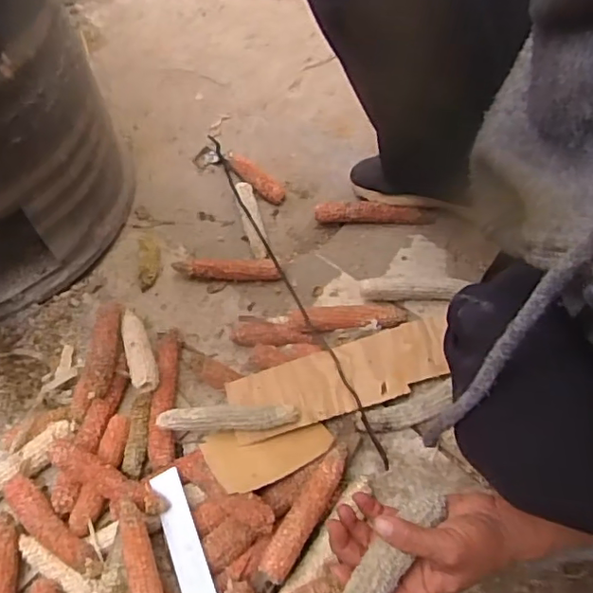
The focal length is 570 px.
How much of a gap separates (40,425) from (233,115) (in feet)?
1.785

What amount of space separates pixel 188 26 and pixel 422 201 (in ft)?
1.906

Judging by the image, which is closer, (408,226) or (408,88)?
(408,88)

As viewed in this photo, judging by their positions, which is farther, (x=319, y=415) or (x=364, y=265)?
(x=364, y=265)

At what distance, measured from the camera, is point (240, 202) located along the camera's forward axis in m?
0.799

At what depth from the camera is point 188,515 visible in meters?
0.568

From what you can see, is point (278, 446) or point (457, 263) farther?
point (457, 263)

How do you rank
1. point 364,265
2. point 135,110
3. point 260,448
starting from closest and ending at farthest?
point 260,448 → point 364,265 → point 135,110

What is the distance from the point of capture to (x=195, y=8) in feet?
3.458

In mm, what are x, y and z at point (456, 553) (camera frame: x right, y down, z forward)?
(108, 175, 385)

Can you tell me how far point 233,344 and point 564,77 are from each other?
50.3 cm

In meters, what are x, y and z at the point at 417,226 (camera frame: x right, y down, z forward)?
(0.162, -0.094, 0.762)

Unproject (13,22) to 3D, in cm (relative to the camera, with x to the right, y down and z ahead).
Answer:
(-27.6, -26.7, 55.3)

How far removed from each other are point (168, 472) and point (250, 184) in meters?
0.418

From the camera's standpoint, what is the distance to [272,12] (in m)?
1.026

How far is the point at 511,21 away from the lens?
1.575 feet

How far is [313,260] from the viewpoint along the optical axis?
758 millimetres

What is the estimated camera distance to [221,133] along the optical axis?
89.0cm

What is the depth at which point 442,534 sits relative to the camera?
1.295 ft

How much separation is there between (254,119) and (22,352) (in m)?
0.480

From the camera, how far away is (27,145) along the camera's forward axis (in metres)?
0.612

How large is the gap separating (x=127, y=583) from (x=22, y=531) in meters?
0.145

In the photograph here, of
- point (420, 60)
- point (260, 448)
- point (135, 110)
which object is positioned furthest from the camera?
point (135, 110)
